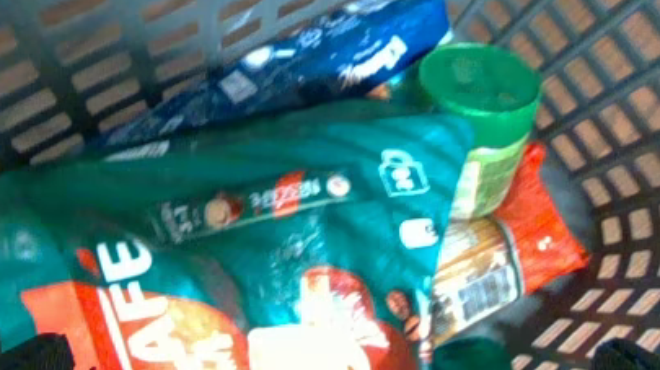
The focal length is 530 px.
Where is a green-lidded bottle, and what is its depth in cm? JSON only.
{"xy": [478, 80], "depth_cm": 27.3}
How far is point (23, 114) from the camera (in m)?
0.218
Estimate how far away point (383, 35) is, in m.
0.276
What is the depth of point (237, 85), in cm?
26.7
